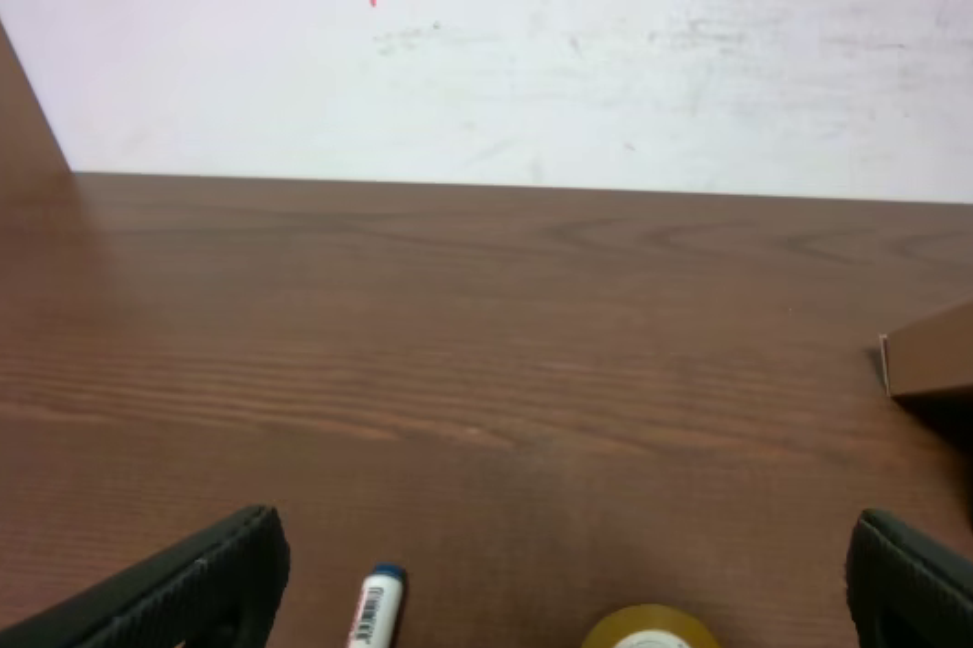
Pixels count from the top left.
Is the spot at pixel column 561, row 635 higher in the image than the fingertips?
No.
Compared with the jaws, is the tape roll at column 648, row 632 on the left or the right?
Easy: right.
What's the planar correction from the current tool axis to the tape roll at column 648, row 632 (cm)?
Move 3.4 centimeters to the right and 11.9 centimeters down.
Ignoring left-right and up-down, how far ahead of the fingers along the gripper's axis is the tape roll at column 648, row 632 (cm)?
Close to 7.4 centimeters.
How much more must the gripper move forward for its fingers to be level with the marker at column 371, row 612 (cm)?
The marker at column 371, row 612: 8.3 centimeters.
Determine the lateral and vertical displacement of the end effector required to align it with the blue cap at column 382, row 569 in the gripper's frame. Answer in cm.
The in-plane displacement from the gripper axis to the blue cap at column 382, row 569 amounts to 7.0 centimeters to the left and 12.0 centimeters down.
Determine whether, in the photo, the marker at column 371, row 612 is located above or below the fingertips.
The marker at column 371, row 612 appears below the fingertips in the photo.
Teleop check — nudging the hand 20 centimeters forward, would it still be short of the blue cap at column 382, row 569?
no
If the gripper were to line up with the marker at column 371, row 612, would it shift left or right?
It's left for the marker at column 371, row 612.
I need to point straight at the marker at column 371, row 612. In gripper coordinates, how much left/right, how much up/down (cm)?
The in-plane displacement from the gripper axis to the marker at column 371, row 612 amounts to 6.9 centimeters to the left and 12.1 centimeters down.
